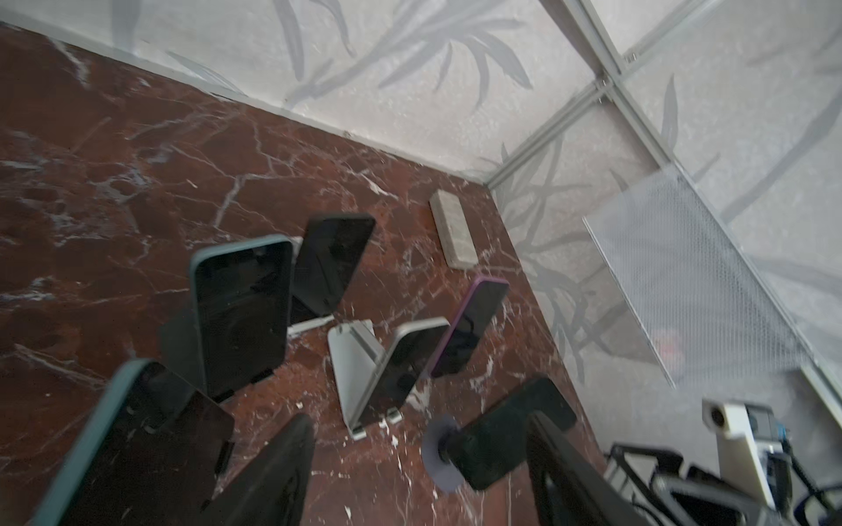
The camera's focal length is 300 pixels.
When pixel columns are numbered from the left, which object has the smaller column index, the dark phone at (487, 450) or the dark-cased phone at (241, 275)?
the dark-cased phone
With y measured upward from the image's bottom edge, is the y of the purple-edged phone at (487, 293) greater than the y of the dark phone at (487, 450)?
yes
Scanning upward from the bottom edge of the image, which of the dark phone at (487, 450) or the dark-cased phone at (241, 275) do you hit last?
the dark-cased phone
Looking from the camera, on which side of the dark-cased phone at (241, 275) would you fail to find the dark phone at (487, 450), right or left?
left
